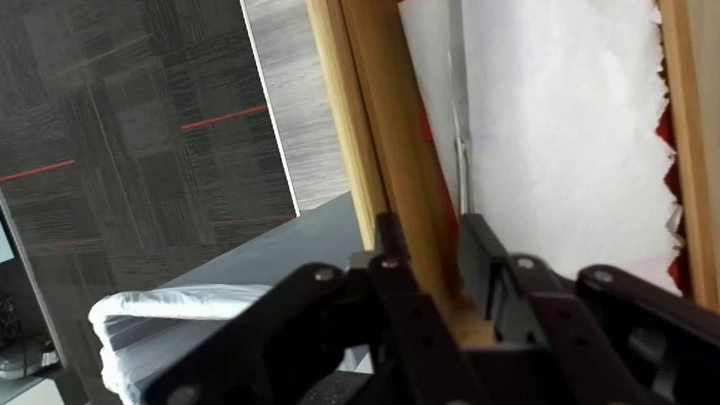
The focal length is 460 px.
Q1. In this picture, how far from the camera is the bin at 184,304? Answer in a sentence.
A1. The z-distance from the camera to the bin at 184,304 is 527 millimetres.

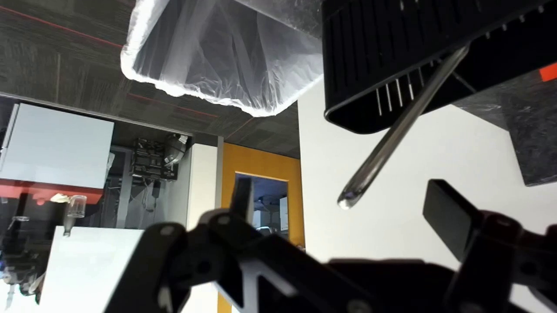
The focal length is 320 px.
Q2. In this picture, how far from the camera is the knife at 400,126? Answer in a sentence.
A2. The z-distance from the camera to the knife at 400,126 is 177 millimetres.

